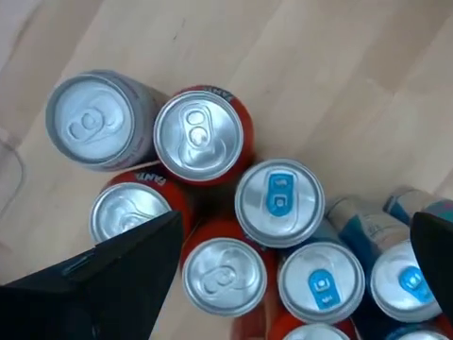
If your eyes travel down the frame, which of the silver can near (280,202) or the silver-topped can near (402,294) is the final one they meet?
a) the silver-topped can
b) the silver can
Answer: a) the silver-topped can
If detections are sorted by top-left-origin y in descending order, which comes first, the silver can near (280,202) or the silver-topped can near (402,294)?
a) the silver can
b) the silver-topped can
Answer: b) the silver-topped can
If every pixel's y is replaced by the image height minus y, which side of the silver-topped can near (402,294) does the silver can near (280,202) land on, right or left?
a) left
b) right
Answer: a) left
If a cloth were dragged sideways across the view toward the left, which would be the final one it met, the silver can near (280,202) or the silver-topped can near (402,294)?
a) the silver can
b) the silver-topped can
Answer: a) the silver can
